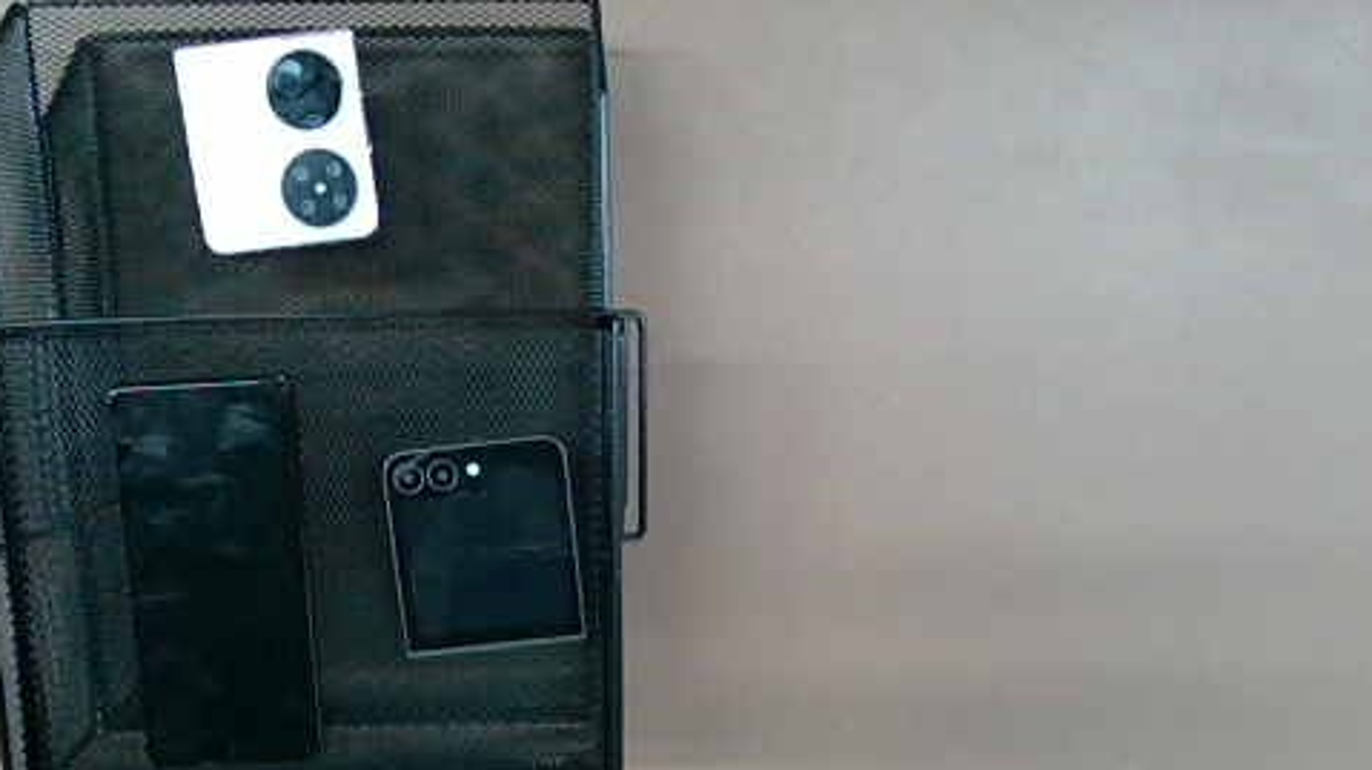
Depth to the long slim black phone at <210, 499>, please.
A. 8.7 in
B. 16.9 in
B.

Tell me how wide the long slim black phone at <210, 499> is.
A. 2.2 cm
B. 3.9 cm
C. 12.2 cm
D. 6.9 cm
D.

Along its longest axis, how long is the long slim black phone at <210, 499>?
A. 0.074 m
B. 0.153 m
B.

